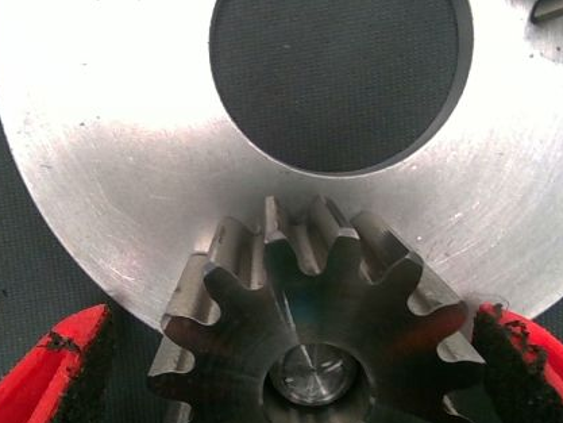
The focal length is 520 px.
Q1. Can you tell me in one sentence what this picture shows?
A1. A toothed metal gear sits between two red gripper fingers with black pads, in front of a round silver plate with a large hole, on a dark surface.

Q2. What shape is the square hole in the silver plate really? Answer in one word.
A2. Round

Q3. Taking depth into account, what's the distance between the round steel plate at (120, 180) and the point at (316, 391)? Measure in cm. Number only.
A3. 5.4

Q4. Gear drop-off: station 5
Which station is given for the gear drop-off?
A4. Station 5

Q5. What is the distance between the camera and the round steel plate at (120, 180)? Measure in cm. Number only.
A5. 10.2

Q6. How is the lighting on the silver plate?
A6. It's bright, with the upper left of the plate looking washed out.

